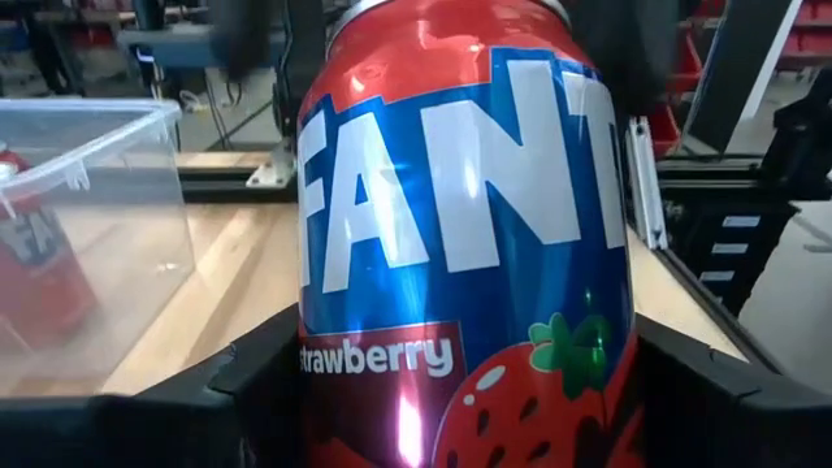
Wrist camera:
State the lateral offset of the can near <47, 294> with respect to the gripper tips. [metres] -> 0.223 metres left.
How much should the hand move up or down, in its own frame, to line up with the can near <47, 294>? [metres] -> 0.056 metres down.
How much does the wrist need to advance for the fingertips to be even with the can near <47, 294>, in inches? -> 4.5 inches.
